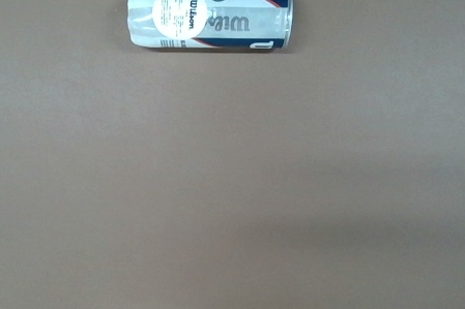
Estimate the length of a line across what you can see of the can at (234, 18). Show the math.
Real size ≈ 21.0 cm
Edge pixels: (127, 18), (292, 19)
Apparent size = √((292 − 127)² + (19 − 18)²) = 165 px
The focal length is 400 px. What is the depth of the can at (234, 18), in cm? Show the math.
Depth = focal length × real size ÷ apparent size = 400 × 21.0 ÷ 165 = 50.9 cm
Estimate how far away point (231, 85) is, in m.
0.59
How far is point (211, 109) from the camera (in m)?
0.59
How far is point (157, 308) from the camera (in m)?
0.65
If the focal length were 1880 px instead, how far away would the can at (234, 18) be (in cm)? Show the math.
Depth = focal length × real size ÷ apparent size = 1880 × 21.0 ÷ 165 = 239.3 cm
